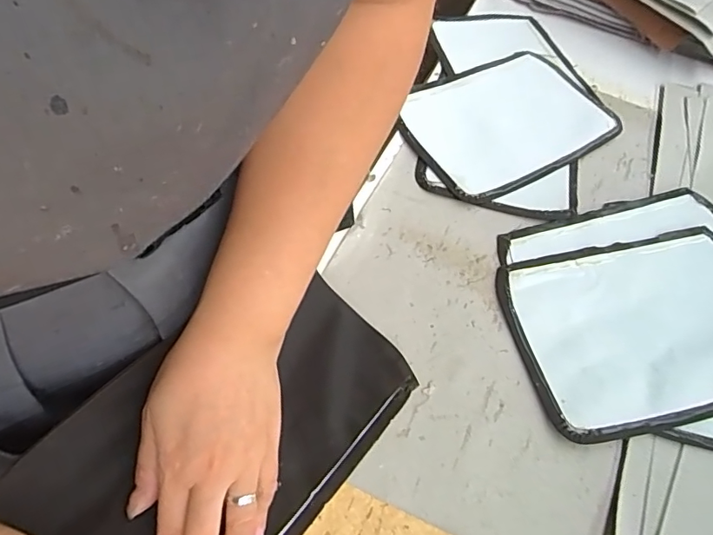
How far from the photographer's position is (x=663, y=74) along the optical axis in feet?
1.858

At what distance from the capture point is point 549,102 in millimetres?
542

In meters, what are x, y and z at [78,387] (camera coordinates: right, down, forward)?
(-0.161, 0.070, 0.303)

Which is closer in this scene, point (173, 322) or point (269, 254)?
point (269, 254)

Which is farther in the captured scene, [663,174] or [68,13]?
[663,174]

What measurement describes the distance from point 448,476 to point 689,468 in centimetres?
16.3

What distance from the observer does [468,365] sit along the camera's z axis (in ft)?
1.216

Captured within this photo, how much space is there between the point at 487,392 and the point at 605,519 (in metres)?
0.106

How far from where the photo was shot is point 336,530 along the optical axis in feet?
1.011

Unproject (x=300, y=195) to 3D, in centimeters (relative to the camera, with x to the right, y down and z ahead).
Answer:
(-2.8, -3.7, 26.3)

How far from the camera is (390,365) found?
365mm

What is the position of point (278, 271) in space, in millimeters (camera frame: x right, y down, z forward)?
(-41, 2, 270)

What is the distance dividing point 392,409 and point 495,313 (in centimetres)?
11.5

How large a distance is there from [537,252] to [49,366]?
35.4cm

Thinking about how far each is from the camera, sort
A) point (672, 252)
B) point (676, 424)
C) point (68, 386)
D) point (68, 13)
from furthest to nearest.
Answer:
point (672, 252)
point (676, 424)
point (68, 386)
point (68, 13)

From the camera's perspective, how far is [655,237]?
0.430m

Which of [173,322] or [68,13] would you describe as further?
[173,322]

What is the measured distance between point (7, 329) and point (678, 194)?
515 millimetres

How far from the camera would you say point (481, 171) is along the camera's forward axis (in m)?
0.472

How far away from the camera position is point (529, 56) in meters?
0.570

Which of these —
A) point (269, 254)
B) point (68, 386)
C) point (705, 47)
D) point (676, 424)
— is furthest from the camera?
point (705, 47)

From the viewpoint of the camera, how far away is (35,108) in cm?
11.3

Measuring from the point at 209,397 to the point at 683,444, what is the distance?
12.31 inches
